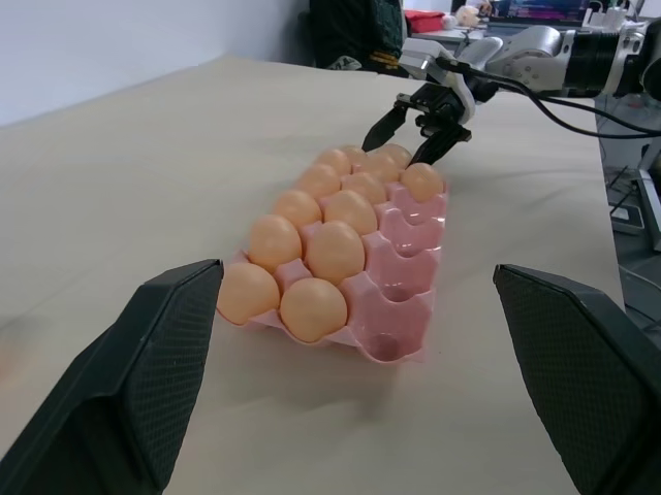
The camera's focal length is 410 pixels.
- Would you say the front-row egg located at [336, 252] is wider than 0.018 m?
= yep
- I'd like the distance from the camera to the front-row egg located at [336, 252]. Measure in meters. A rough figure will do. Digits only.
= 0.26
